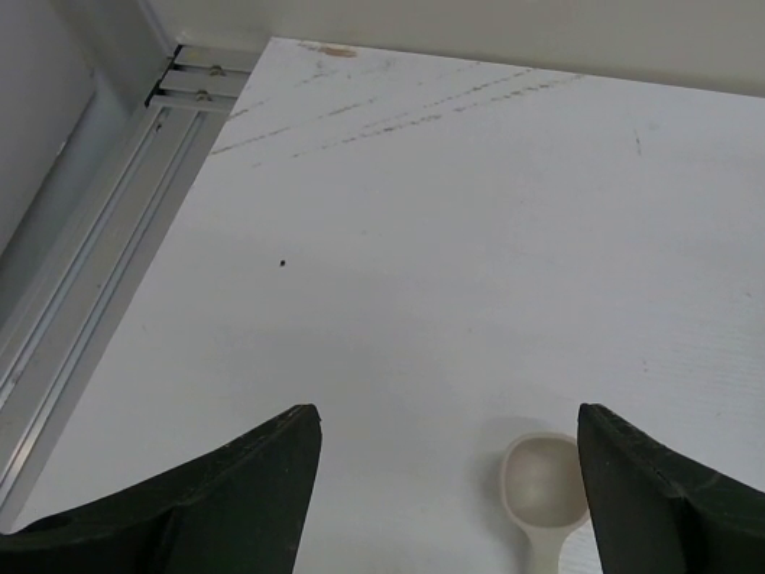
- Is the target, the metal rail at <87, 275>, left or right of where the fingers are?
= left
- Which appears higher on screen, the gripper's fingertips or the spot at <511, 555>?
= the gripper's fingertips
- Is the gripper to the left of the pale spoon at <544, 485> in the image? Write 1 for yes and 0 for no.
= 1
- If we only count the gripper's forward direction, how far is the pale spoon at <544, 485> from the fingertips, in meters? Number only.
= 0.042
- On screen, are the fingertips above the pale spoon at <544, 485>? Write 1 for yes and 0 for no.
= 1
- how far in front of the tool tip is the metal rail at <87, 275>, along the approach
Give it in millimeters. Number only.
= 189
